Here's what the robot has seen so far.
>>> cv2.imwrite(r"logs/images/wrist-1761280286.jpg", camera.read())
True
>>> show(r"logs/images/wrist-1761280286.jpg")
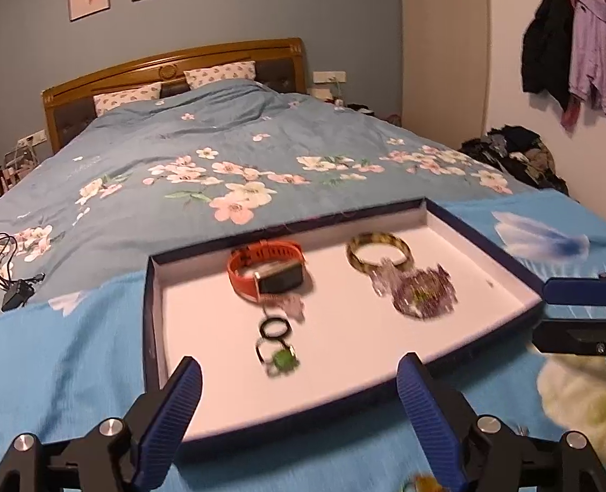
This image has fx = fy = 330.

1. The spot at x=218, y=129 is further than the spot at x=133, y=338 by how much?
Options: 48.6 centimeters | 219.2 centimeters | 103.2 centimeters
103.2 centimeters
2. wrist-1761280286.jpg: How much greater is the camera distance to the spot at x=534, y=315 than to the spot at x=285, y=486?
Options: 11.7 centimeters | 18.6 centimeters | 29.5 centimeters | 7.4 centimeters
7.4 centimeters
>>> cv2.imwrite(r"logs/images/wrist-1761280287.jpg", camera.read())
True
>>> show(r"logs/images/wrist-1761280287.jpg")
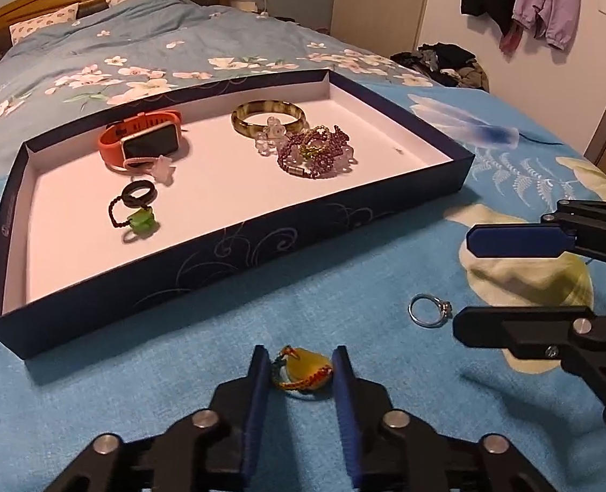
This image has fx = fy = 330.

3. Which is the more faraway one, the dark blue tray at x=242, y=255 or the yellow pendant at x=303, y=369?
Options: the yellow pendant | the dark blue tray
the dark blue tray
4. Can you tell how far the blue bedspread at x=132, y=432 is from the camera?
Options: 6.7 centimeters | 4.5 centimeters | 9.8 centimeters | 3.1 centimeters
9.8 centimeters
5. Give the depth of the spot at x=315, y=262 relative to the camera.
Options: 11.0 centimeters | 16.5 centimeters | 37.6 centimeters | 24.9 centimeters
16.5 centimeters
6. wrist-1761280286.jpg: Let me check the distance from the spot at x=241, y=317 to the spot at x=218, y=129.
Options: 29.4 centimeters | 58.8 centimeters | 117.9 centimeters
117.9 centimeters
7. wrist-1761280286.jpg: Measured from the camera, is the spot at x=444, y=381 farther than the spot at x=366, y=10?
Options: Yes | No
No
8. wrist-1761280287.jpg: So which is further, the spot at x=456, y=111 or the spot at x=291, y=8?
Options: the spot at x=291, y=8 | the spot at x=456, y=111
the spot at x=291, y=8
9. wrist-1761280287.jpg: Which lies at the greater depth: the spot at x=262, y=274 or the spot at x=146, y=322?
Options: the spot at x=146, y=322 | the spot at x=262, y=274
the spot at x=262, y=274
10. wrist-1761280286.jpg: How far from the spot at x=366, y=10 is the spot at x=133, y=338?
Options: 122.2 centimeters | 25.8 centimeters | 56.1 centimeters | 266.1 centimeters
266.1 centimeters
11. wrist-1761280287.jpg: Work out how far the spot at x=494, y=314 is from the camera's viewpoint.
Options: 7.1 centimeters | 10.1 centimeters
10.1 centimeters
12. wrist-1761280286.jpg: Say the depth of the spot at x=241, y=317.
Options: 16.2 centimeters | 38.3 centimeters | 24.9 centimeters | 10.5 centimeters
24.9 centimeters
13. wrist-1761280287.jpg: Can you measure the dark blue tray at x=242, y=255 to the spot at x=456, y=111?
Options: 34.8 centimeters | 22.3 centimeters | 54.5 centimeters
34.8 centimeters
